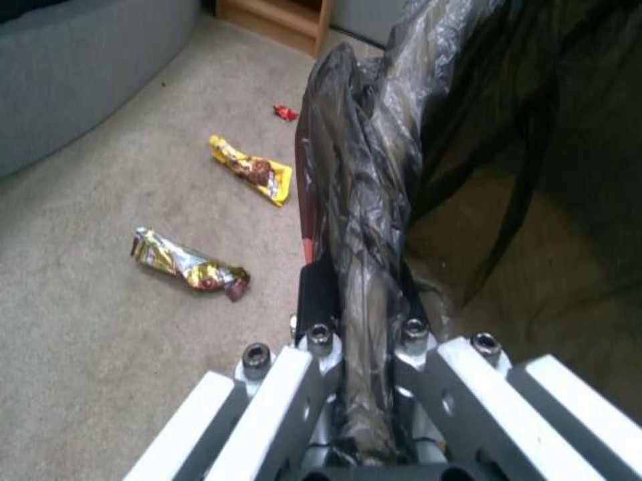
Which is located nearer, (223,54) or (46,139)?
(46,139)

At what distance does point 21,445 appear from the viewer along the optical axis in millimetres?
387

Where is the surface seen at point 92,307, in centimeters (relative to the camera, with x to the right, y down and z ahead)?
(-34.7, 7.0, 50.3)

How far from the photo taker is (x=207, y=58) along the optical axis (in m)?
1.036

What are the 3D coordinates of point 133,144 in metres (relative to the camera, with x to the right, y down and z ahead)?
(-0.414, -0.170, 0.730)

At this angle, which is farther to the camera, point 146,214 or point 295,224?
point 295,224

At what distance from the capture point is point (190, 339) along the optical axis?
1.708 ft

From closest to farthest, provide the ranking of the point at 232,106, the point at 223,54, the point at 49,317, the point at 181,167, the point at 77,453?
1. the point at 77,453
2. the point at 49,317
3. the point at 181,167
4. the point at 232,106
5. the point at 223,54

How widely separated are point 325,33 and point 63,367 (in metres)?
1.306

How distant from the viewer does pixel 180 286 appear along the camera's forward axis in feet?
1.851

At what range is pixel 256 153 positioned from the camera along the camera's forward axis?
84.2 cm

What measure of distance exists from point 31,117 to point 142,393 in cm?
45.2

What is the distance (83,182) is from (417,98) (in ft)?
2.305

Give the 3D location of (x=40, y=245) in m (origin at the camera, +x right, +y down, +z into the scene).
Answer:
(-0.453, -0.002, 0.533)

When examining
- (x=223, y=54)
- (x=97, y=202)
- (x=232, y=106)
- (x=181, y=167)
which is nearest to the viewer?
(x=97, y=202)

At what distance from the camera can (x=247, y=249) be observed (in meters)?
0.655

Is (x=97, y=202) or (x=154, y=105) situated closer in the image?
(x=97, y=202)

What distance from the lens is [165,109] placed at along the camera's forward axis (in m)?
0.831

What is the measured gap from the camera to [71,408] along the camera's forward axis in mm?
423

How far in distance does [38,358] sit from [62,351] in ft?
0.084

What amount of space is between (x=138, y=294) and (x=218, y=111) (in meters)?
0.487

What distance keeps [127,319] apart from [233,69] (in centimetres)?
74.2

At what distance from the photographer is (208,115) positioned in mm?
871
